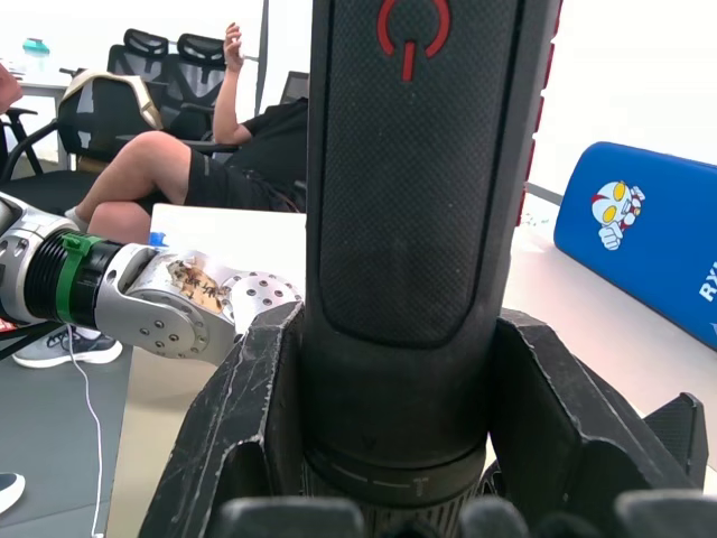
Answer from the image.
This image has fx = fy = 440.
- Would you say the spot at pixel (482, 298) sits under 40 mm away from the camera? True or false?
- false
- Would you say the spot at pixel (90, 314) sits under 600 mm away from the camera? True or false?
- true
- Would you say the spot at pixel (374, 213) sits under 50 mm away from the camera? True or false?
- false
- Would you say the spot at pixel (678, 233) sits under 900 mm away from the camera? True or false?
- true
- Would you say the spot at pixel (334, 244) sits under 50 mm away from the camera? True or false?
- false
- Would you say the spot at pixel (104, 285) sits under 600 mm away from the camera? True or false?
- true
